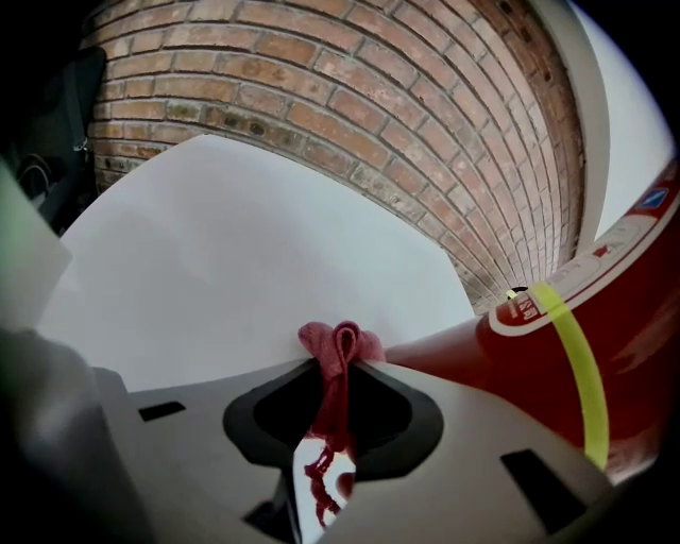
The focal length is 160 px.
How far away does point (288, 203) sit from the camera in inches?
9.15

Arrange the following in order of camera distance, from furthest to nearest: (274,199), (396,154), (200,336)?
(396,154) > (274,199) > (200,336)

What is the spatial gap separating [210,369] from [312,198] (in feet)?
0.938

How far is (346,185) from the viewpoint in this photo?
1.206 feet

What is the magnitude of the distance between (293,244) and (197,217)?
12.1cm

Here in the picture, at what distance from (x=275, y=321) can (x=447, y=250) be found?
64.6 cm

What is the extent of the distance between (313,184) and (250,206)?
0.163m

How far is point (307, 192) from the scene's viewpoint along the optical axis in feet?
0.895

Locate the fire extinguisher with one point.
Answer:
(596, 362)

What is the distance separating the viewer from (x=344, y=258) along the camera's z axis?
0.231 meters

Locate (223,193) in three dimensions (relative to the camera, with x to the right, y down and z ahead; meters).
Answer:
(-0.151, -0.118, 0.177)

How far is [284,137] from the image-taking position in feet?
0.879

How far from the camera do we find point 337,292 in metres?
0.193

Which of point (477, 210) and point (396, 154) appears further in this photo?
point (477, 210)

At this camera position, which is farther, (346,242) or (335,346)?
(346,242)

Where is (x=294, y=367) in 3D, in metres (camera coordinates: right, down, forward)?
(-0.025, 0.053, 0.090)

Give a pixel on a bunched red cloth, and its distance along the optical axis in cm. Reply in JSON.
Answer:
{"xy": [340, 342], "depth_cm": 10.5}

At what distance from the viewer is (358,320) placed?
0.616 ft

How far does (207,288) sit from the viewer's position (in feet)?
0.394
